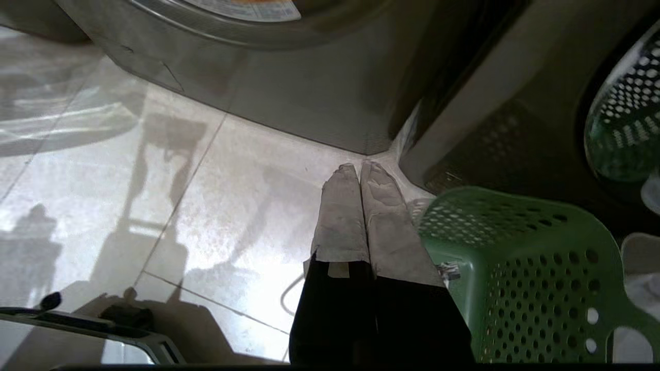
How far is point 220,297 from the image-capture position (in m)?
0.670

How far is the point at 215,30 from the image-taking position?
0.485 metres

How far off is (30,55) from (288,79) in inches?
27.25

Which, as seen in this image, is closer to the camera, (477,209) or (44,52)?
(477,209)

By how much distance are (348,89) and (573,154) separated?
31.5 centimetres

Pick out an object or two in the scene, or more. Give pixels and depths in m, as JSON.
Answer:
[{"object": "basket", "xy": [521, 273], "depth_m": 0.589}]

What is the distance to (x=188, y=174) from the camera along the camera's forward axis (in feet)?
2.392

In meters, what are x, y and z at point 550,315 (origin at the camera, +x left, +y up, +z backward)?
(-0.340, -0.201, -0.507)

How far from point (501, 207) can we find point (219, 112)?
0.616 m

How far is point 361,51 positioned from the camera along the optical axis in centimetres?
42.5

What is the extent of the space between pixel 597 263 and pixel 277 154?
602 millimetres

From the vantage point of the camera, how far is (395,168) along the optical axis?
2.495ft

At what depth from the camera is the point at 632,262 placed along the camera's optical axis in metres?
0.446

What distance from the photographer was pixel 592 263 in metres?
0.458

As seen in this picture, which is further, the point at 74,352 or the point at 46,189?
the point at 46,189

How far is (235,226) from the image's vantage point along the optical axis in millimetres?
707

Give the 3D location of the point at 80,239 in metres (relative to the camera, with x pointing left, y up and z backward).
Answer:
(0.519, -0.111, -0.679)
